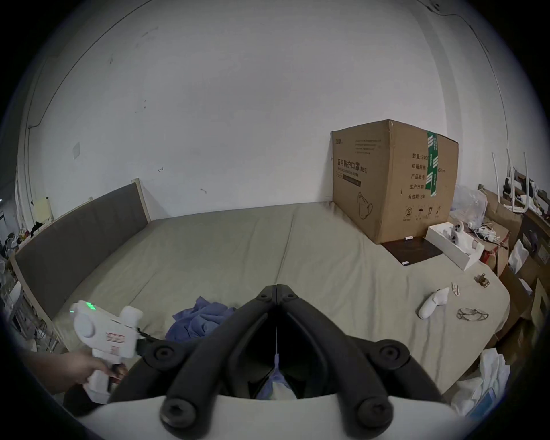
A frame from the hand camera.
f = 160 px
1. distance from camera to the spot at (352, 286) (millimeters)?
417 mm.
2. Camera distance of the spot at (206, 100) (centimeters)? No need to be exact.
83 cm.
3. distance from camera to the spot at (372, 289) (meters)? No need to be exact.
0.39 m.
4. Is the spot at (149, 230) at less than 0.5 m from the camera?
No.
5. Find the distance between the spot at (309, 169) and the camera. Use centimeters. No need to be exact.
106 cm.
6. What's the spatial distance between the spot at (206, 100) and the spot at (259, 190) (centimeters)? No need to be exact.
74 cm.
